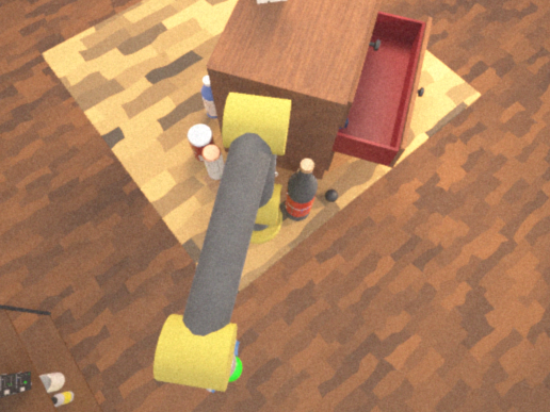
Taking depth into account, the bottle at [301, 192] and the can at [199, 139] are 35.5 centimetres apart.
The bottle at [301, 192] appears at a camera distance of 91.9 centimetres.
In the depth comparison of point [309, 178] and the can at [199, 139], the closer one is point [309, 178].
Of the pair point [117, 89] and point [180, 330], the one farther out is point [117, 89].
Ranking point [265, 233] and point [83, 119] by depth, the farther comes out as point [83, 119].
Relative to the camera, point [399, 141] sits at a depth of 94.8 centimetres.
